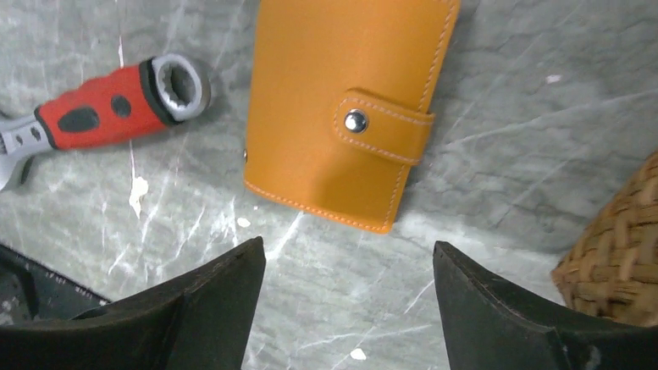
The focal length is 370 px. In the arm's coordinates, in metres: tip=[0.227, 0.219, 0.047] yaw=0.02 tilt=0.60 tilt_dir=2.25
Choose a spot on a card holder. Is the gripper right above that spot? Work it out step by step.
Card holder: at (348, 57)
Going straight down, the gripper lands at: (368, 223)
Offset right in the image ≈ -0.007 m
Offset up in the image ≈ 0.071 m
Image right, in the arm's axes = (cos(yaw), sin(yaw)) = (cos(0.02), sin(0.02)) = (1.000, 0.020)
Image up, in the arm's axes = (-sin(yaw), cos(yaw)) = (-0.020, 1.000)
Move = offset right · image right + offset up · image up = -0.007 · (1.000, 0.020) + 0.071 · (-0.020, 1.000) = (-0.008, 0.071) m
New position = tip + move = (0.227, 0.219) + (-0.008, 0.071) = (0.219, 0.290) m
Distance to move = √((-0.008)² + 0.071²) = 0.071 m
Lined up (within 0.02 m)? 0.071 ≥ 0.02, so no
